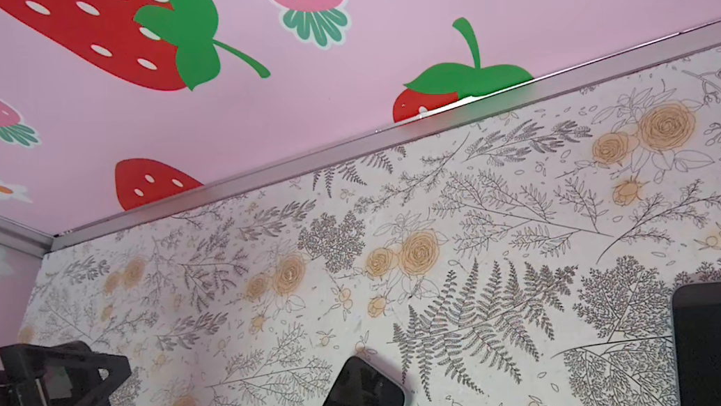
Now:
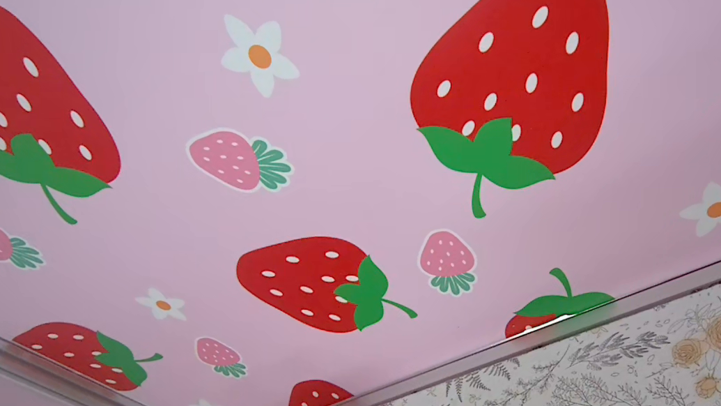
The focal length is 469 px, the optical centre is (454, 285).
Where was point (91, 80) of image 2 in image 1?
out of view
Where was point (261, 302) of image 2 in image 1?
[17, 22]
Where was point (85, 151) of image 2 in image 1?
out of view
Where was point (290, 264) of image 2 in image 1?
out of view
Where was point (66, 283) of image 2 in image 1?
out of view
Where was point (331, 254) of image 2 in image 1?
out of view
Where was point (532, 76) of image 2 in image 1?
out of view
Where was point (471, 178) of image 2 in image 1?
out of view
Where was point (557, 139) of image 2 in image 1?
out of view
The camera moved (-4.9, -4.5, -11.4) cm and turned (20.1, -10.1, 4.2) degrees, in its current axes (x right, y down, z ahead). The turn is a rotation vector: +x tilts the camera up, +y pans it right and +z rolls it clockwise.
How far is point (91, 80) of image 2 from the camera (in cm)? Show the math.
Same point in image 1: out of view, so can't triangulate
Depth by eye ≈ 41.8 cm
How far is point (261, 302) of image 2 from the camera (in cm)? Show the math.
Same point in image 1: (17, 22)
Lens distortion: small, but non-square pixels can throw off triangulation
Depth by eye ≈ 62.0 cm
